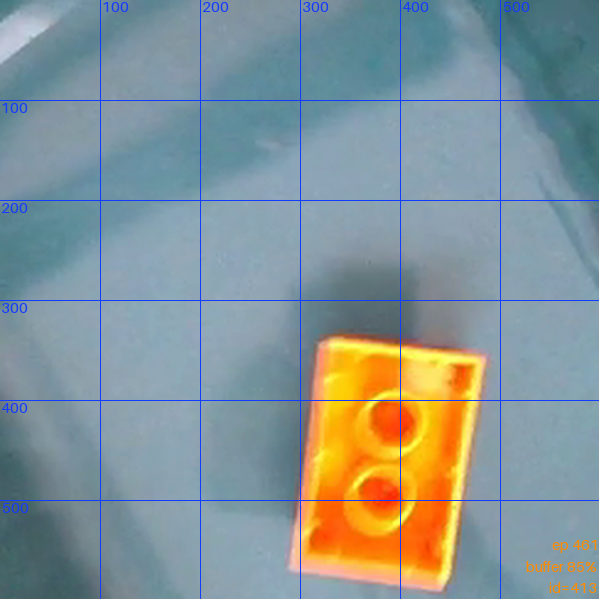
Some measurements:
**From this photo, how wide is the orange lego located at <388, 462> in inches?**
1.3 in wide.

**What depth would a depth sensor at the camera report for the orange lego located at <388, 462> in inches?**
Around 7.9 in.

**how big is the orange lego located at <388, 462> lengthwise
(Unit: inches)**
Estimated 2.0 in.

